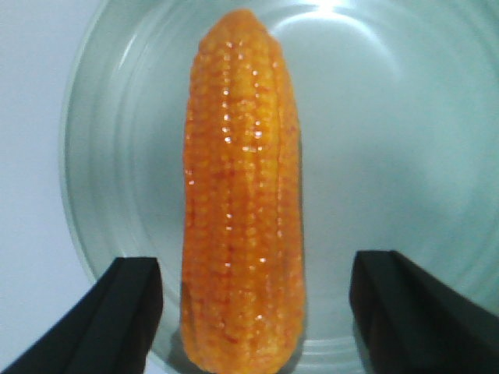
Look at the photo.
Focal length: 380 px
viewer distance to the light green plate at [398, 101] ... 0.151 m
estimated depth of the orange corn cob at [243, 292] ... 0.123 m
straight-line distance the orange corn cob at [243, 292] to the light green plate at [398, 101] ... 0.094 m
